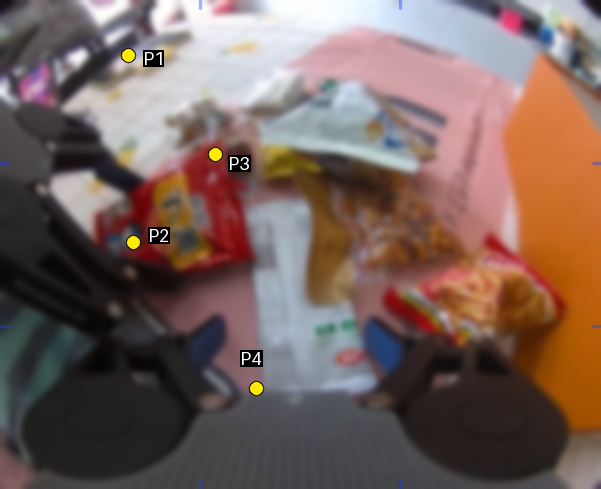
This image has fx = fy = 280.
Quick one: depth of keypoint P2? The estimated depth of keypoint P2 from the camera is 168 millimeters.
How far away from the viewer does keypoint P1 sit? The distance from the camera to keypoint P1 is 397 millimeters.
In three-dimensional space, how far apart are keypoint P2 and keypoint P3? From keypoint P2 to keypoint P3 it is 83 millimeters.
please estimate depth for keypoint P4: Keypoint P4 sits 146 millimeters from the camera.
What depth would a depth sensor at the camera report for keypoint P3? The image puts keypoint P3 at a depth of 182 millimeters.
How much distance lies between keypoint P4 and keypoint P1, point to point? The actual distance between keypoint P4 and keypoint P1 is close to 643 millimeters.
